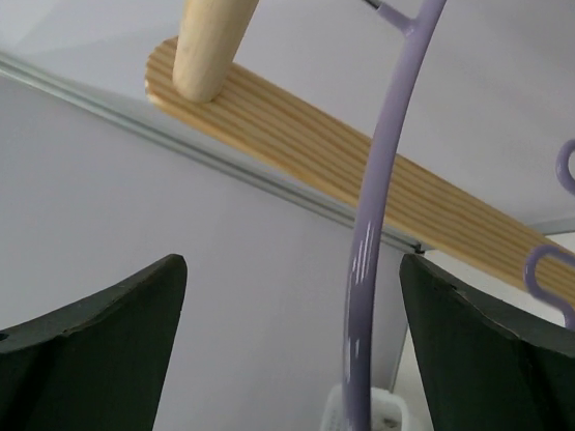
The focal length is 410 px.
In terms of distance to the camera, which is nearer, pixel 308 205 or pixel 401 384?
pixel 401 384

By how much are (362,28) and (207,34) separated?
282 millimetres

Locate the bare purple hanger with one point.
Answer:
[380, 193]

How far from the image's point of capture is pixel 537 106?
16.45 inches

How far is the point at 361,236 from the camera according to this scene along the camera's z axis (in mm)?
124

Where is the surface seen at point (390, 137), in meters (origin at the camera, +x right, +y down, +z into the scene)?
(0.032, -0.025, 0.126)

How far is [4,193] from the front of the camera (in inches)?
27.84

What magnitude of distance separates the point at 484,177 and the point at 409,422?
383 millimetres

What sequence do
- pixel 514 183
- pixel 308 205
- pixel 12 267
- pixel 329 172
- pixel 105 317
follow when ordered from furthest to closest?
pixel 308 205 > pixel 12 267 > pixel 514 183 > pixel 329 172 > pixel 105 317

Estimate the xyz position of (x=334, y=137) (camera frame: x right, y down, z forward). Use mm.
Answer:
(30, -51, 263)

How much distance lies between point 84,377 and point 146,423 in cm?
4.3

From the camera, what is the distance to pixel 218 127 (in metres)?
0.239

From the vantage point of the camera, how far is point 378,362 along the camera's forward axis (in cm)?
90.2

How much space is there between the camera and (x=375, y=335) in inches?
36.18

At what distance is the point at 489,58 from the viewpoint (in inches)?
15.07

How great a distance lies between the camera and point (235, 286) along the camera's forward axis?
2.715 ft

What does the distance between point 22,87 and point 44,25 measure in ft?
0.686

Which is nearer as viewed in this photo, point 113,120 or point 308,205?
point 113,120

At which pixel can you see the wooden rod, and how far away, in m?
(214, 17), 0.154 m
